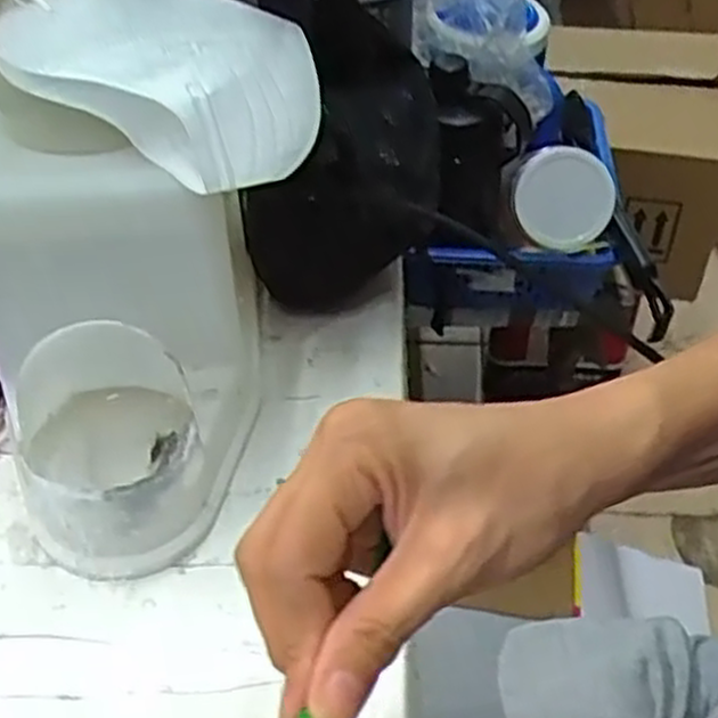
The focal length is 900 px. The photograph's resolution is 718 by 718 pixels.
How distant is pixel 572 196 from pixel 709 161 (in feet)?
1.40

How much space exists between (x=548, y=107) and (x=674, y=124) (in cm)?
44.6

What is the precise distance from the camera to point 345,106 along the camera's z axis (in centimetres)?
59.9

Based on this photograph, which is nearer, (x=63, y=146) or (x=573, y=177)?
(x=63, y=146)

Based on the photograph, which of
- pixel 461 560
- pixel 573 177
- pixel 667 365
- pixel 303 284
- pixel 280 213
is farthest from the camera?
pixel 573 177

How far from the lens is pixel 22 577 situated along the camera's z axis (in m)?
0.44

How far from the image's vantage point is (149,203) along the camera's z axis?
416 millimetres

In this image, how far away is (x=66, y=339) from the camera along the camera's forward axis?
430 mm

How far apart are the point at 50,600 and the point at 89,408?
0.322 feet

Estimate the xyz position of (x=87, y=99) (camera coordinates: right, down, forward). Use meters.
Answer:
(-0.121, -0.115, 0.397)

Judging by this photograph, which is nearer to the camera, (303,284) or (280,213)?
(280,213)

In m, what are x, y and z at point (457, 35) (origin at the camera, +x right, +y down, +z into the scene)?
(0.095, -0.310, 0.857)

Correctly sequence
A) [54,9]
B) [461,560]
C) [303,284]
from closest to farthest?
1. [461,560]
2. [54,9]
3. [303,284]

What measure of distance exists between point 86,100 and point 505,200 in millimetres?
547

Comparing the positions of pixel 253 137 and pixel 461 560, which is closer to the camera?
pixel 461 560

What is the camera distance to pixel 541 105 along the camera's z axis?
848mm

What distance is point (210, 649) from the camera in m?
0.41

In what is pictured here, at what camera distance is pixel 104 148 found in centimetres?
42.6

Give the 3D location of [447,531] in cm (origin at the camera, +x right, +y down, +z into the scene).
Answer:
(2.4, 4.7, 24.6)

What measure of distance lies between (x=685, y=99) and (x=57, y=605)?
1116 mm

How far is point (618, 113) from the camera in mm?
1238

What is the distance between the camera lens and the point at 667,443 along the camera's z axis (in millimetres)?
281

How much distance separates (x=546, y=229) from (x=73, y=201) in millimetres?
505
